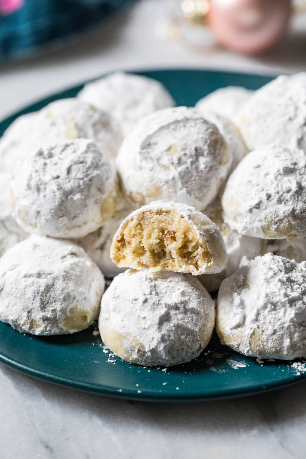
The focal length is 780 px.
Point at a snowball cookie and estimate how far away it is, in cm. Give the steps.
Pixel: (169, 240)
Edges: (114, 236), (224, 247)
Size in pixels = √((224 - 114)² + (247 - 236)²) = 111 px
Actual size ≈ 3.6 cm
Distance from the camera = focal length · actual size / size in pixels = 780 · 3.6 / 111 = 25.3 cm
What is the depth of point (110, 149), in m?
0.30
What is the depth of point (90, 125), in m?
0.30
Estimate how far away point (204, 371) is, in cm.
24.8
